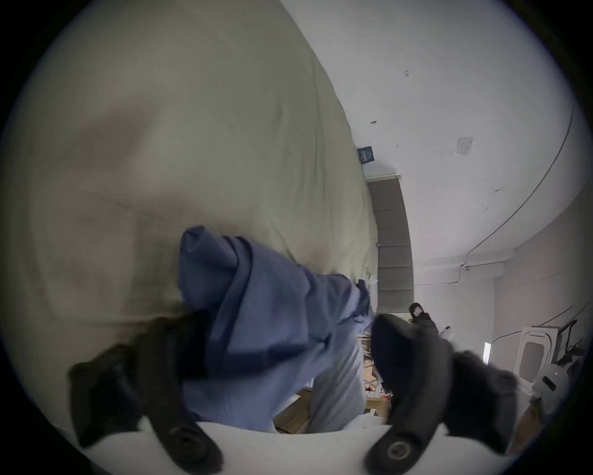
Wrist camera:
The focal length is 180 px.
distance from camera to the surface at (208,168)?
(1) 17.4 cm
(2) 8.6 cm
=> 2
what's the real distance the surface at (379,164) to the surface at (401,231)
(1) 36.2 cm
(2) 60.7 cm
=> 2
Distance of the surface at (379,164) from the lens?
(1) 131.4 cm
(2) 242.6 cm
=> 1
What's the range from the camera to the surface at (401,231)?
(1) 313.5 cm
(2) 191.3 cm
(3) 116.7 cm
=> 3
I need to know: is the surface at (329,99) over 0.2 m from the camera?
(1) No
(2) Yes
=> 2
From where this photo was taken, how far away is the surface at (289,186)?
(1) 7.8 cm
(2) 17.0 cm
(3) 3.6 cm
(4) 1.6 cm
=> 2
